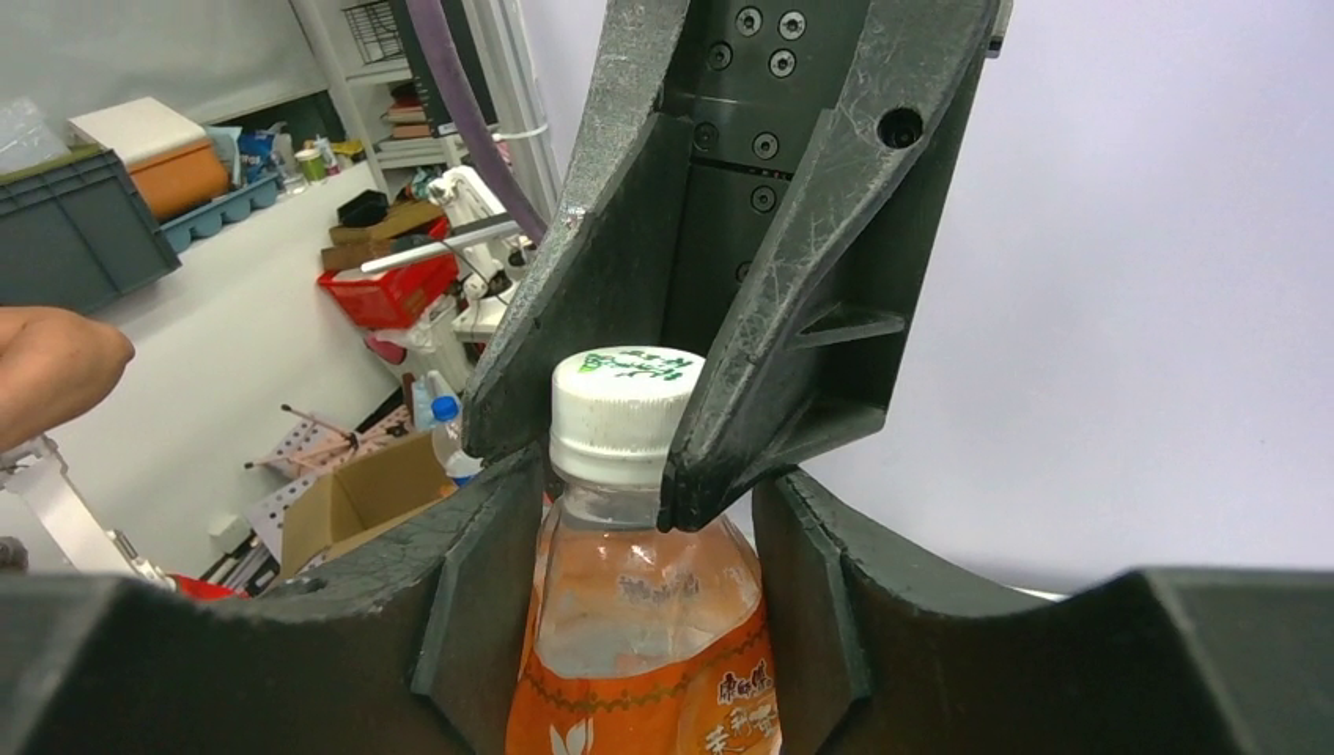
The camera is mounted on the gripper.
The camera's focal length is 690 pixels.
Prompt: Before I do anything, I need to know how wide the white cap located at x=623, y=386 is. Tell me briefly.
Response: The width of the white cap located at x=623, y=386 is 21 millimetres.

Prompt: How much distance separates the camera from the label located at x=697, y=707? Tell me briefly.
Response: The range from the camera to the label located at x=697, y=707 is 110 millimetres.

